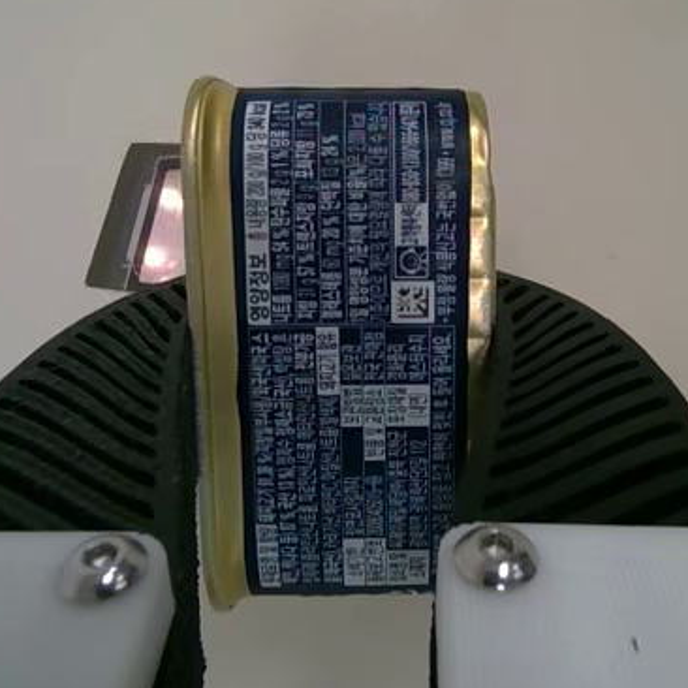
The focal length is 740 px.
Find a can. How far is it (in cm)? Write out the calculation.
Location: (343, 203)
Opposite edges: (333, 88), (358, 591)
Size in the image = sqrt((358 - 333)^2 + (591 - 88)^2) = 504 px
Real size ≈ 8.0 cm
Distance from the camera = focal length * real size / size in the image = 740 * 8.0 / 504 = 11.7 cm
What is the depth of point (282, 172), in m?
0.111
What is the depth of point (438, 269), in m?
0.113
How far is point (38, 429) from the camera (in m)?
0.092
